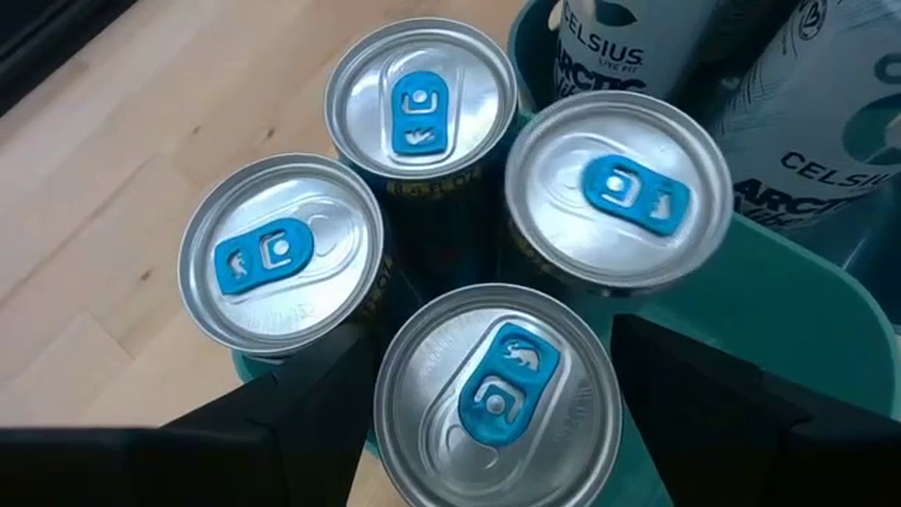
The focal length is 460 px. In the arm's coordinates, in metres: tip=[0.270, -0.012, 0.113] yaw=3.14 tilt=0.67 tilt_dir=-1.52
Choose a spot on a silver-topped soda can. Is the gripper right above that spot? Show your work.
Silver-topped soda can: at (289, 269)
Spot straight below the gripper: (496, 337)
Offset right in the picture ≈ -0.048 m
Offset up in the picture ≈ 0.014 m
Picture right, in the arm's axes = (cos(yaw), sin(yaw)) = (cos(3.14), sin(3.14)) = (-1.000, 0.002)
Picture up, in the arm's axes = (-sin(yaw), cos(yaw)) = (-0.002, -1.000)
Move = offset right × picture right + offset up × picture up = -0.048 × (-1.000, 0.002) + 0.014 × (-0.002, -1.000) = (0.048, -0.014) m
Target = tip + move = (0.270, -0.012) + (0.048, -0.014) = (0.318, -0.026) m
Distance to move = √(0.048² + (-0.014)²) = 0.050 m
Lined up (within 0.02 m)? 0.050 ≥ 0.02, so no
